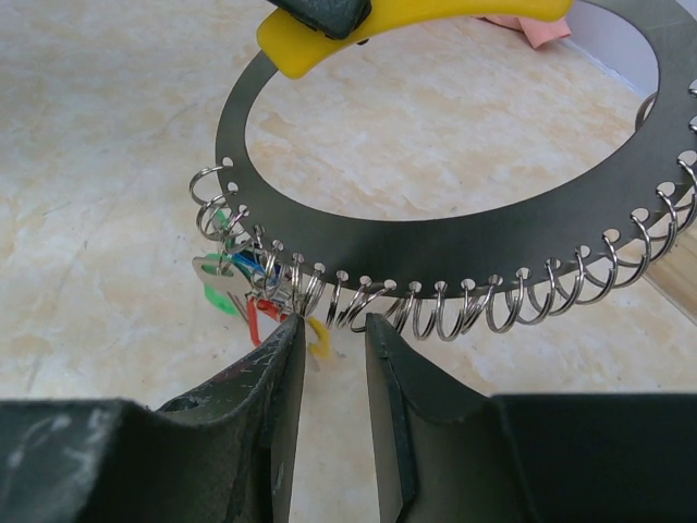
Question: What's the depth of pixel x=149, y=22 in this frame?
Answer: 46.5 cm.

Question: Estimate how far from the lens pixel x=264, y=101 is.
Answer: 40.6 cm.

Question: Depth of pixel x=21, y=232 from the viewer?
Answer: 28.0 cm.

